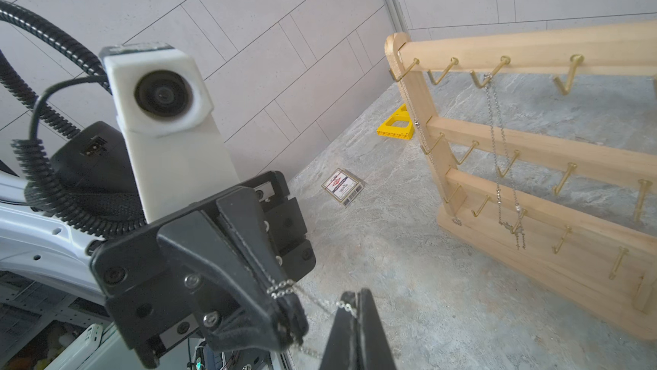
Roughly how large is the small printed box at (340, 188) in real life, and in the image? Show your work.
Physical size ≈ 6.2 cm
Edges: (333, 196), (353, 175)
Size in pixels = √((353 - 333)² + (196 - 175)²) = 29 px
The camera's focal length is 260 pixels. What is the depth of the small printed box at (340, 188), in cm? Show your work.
Depth = focal length · physical size / size in pixels = 260 · 6.2 / 29 = 55.6 cm
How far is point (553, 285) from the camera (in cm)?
29.4
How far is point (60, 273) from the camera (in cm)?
22.7
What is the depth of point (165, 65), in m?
0.129
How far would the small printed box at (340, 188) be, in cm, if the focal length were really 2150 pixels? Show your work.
Depth = focal length · physical size / size in pixels = 2150 · 6.2 / 29 = 459.7 cm
